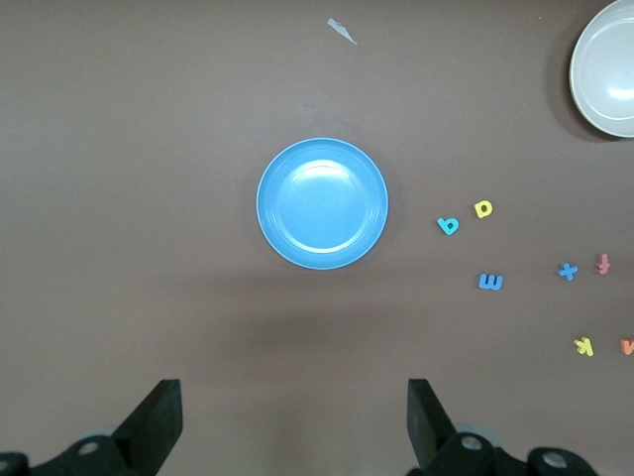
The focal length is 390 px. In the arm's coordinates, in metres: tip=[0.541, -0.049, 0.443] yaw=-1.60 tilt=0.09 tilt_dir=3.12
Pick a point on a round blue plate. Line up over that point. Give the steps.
Round blue plate: pixel (322, 202)
Going straight down, the gripper lands at: (313, 231)
Error right in the image ≈ 0.015 m
Error up in the image ≈ 0.045 m
Image right, in the arm's axes = (cos(yaw), sin(yaw)) = (cos(-1.60), sin(-1.60)) = (-0.029, -1.000)
Image up, in the arm's axes = (-sin(yaw), cos(yaw)) = (1.000, -0.029)
Move = error right × image right + error up × image up = 0.015 × (-0.029, -1.000) + 0.045 × (1.000, -0.029) = (0.045, -0.016) m
Target = tip + move = (0.541, -0.049) + (0.045, -0.016) = (0.586, -0.065) m
Distance to move = √(0.045² + (-0.016)²) = 0.048 m
Lined up before moving (within 0.02 m)? 0.048 ≥ 0.02, so no
